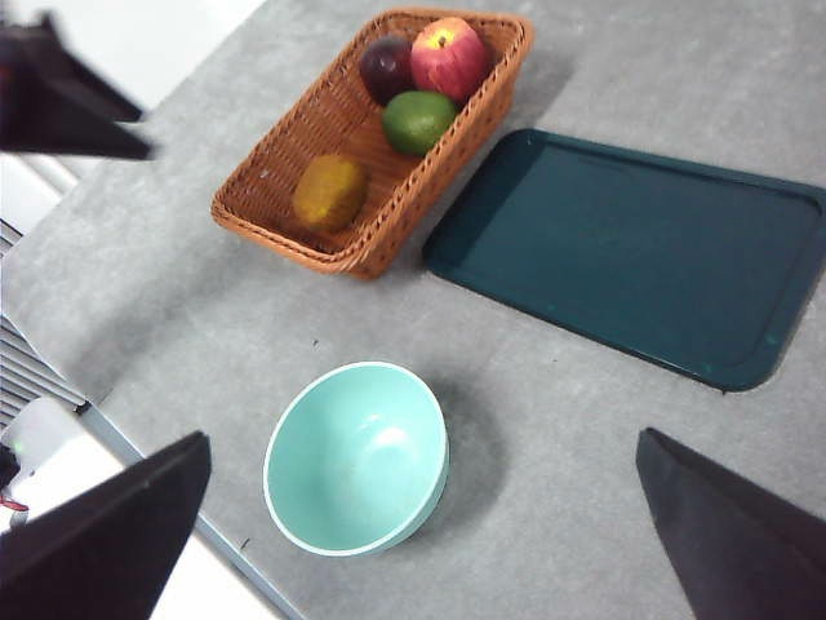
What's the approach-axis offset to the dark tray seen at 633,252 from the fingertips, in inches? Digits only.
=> 12.0
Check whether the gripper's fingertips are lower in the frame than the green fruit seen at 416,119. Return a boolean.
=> true
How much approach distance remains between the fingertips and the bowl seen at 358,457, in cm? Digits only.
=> 23.9
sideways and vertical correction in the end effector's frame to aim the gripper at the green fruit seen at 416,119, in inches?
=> 0.2 left, 1.7 up
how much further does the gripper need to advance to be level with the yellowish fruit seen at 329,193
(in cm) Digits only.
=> 39.1
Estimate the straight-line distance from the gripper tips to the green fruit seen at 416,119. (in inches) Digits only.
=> 16.6
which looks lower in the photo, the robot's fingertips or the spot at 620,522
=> the spot at 620,522
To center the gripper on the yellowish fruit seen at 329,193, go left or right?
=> left
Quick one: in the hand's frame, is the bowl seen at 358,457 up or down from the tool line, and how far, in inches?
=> 6.8 down
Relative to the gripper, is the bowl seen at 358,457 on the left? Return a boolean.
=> true
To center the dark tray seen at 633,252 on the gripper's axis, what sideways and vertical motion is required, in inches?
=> 6.0 right, 1.7 down
